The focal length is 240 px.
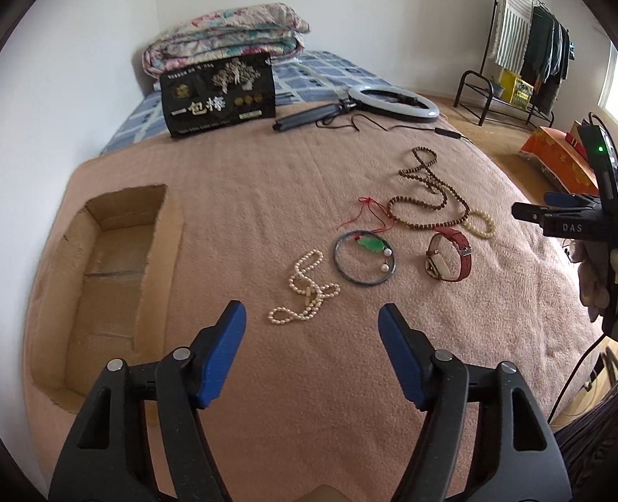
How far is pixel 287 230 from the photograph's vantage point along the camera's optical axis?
28.6cm

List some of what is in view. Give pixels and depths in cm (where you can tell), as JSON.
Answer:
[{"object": "pink blanket", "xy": [269, 184], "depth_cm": 33.5}, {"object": "open cardboard box", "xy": [107, 267], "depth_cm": 23.9}, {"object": "black snack bag", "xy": [218, 95], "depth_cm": 39.4}, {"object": "green pendant", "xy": [371, 243], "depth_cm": 27.4}, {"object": "red watch", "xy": [449, 253], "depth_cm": 26.9}, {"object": "pearl necklace", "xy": [305, 288]}]

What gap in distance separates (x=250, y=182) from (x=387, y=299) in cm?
24.4

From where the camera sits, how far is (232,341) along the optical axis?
0.094 m

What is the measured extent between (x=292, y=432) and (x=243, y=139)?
0.454 m

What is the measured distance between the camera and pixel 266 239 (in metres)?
0.278

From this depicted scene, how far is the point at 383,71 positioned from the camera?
55.16 inches

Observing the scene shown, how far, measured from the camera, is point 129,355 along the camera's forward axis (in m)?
0.183

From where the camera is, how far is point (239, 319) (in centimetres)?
10.6

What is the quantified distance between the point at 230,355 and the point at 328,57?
144.2 cm

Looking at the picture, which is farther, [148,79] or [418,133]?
[148,79]

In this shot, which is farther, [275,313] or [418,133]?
[418,133]

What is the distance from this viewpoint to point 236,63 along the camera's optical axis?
36.4 centimetres

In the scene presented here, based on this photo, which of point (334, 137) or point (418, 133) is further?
point (418, 133)

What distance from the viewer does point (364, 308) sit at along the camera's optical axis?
231 millimetres

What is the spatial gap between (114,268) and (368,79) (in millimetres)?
976

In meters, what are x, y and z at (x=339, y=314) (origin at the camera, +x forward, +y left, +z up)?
(0.227, -0.029, -0.061)

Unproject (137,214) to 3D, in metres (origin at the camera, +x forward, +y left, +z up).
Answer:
(0.268, 0.233, 0.047)
